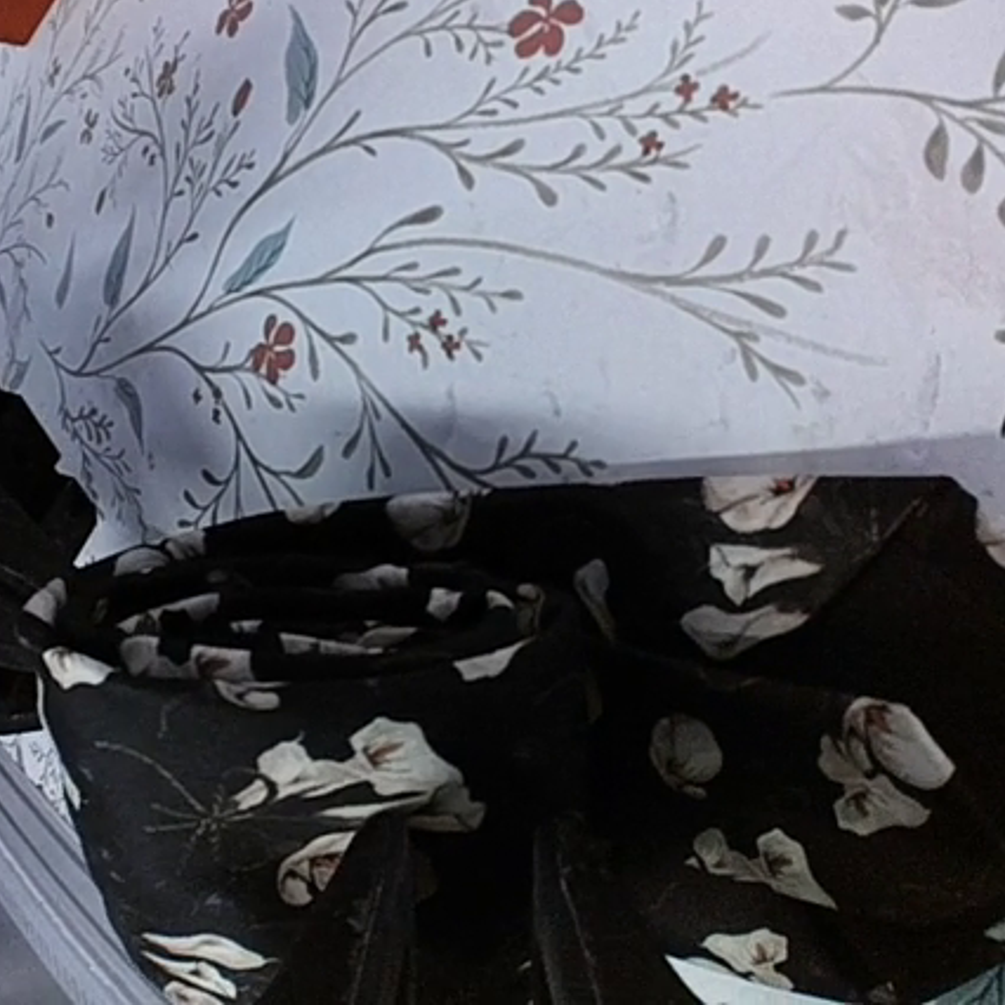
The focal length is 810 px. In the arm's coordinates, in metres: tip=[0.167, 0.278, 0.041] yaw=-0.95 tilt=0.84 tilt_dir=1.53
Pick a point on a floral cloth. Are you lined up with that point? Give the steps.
Floral cloth: at (848, 744)
Spot straight below the gripper: (604, 772)
Error right in the image ≈ 0.041 m
Error up in the image ≈ 0.014 m
Image right, in the arm's axes = (cos(yaw), sin(yaw)) = (cos(-0.95), sin(-0.95)) = (0.582, -0.813)
Image up, in the arm's axes = (-sin(yaw), cos(yaw)) = (0.813, 0.582)
Move = error right × image right + error up × image up = 0.041 × (0.582, -0.813) + 0.014 × (0.813, 0.582) = (0.035, -0.025) m
New position = tip + move = (0.167, 0.278) + (0.035, -0.025) = (0.202, 0.253) m
Length of the move = √(0.035² + (-0.025)²) = 0.043 m
Lined up (within 0.02 m)? 0.043 ≥ 0.02, so no
